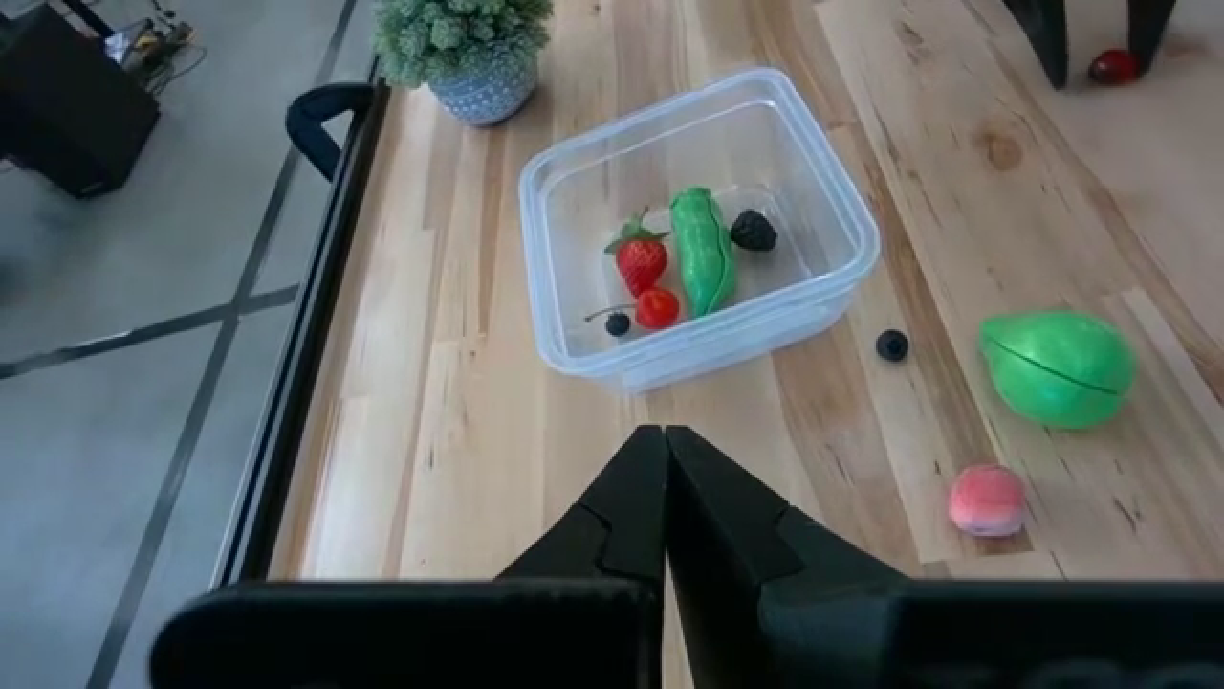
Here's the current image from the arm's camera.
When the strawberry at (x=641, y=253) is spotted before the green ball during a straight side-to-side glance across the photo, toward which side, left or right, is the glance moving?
Right.
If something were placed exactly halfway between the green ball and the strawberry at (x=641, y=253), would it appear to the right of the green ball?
No.
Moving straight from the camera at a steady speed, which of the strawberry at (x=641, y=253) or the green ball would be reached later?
The strawberry.
